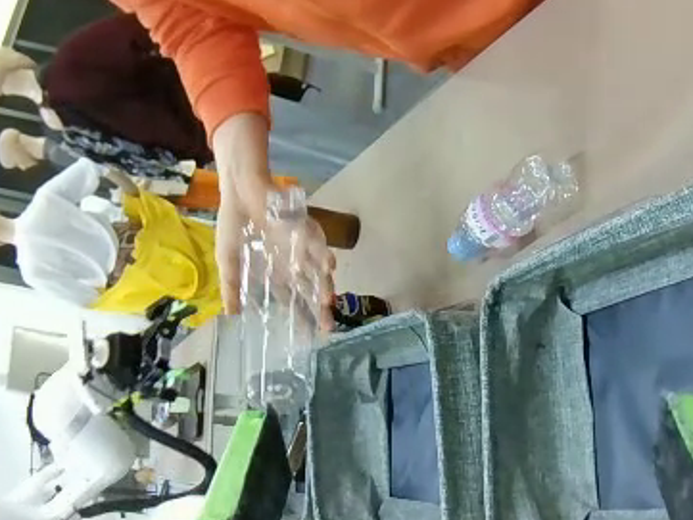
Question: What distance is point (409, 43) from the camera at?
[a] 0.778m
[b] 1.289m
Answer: a

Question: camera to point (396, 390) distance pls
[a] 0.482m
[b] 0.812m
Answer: b

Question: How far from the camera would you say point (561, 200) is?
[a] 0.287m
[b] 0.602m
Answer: b

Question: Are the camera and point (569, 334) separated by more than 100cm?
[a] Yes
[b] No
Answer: b

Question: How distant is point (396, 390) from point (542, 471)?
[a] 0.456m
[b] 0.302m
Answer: b

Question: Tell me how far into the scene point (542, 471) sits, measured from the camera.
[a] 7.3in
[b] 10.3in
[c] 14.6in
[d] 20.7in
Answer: d

